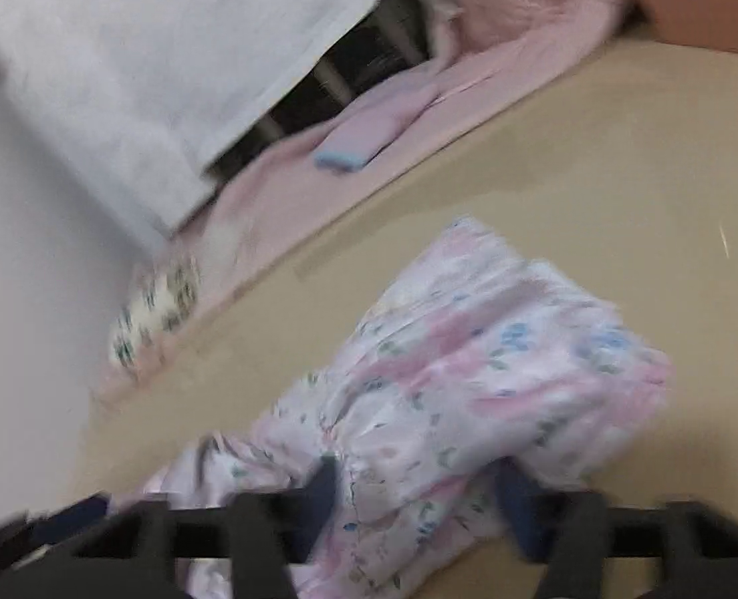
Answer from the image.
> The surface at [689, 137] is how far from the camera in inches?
9.6 inches
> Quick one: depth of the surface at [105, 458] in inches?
19.3 inches
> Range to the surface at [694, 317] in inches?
6.4 inches
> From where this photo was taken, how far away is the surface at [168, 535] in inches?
2.9 inches
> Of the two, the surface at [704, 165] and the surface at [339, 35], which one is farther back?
the surface at [339, 35]
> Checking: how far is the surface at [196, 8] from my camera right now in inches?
25.1 inches
